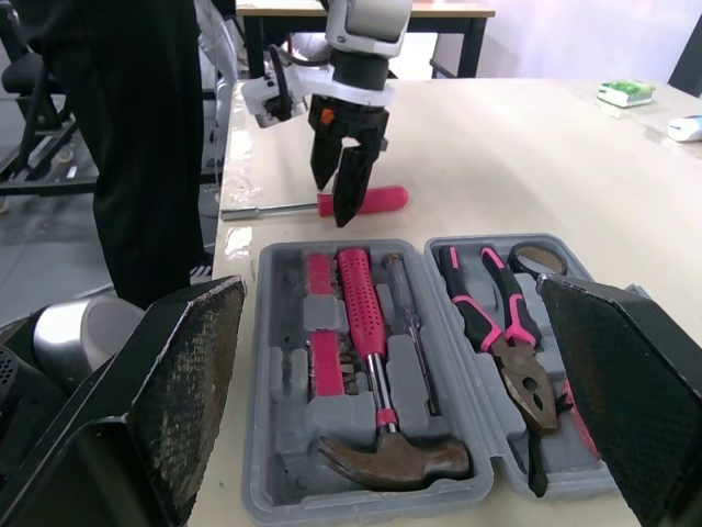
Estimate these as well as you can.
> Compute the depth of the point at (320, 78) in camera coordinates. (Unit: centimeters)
32.2 centimeters
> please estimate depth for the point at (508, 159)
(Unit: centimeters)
50.0 centimeters
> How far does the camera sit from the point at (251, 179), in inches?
17.9 inches
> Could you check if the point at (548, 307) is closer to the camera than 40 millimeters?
No
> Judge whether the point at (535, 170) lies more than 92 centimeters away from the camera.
No
